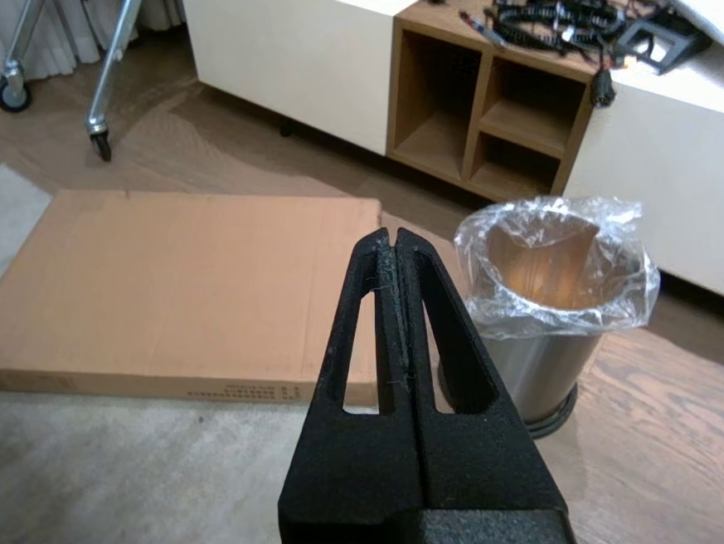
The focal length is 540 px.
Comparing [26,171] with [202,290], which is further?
[26,171]

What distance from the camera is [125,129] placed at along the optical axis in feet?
5.00

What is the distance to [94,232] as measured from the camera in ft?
3.51

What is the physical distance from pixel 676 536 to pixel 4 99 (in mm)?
1893

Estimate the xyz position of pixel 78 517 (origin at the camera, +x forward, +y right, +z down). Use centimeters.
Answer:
(76.6, -41.4, 35.9)

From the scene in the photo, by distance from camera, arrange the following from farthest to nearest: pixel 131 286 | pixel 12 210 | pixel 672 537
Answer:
pixel 12 210 → pixel 131 286 → pixel 672 537

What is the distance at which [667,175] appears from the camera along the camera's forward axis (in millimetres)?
855

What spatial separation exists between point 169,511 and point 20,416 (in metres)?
0.32

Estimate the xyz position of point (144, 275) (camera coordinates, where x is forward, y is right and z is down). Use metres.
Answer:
(0.989, -0.405, 0.007)

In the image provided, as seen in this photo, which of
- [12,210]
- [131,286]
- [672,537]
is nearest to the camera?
[672,537]

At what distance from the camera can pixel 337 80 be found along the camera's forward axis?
1160 mm

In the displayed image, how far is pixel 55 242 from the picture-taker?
104.5 cm

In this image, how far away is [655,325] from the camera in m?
1.02

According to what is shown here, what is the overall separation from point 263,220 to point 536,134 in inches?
21.69

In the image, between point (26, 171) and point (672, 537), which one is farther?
point (26, 171)

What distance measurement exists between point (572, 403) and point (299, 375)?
0.45 meters

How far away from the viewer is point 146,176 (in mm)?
1368

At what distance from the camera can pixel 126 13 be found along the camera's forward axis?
1.21 meters

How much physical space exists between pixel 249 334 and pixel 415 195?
59.6cm

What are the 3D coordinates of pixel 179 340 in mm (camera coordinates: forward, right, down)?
(892, -306, 115)

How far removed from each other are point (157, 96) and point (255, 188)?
59.1 centimetres

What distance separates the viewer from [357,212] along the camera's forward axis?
1.14m

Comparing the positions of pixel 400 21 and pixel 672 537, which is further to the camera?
pixel 400 21
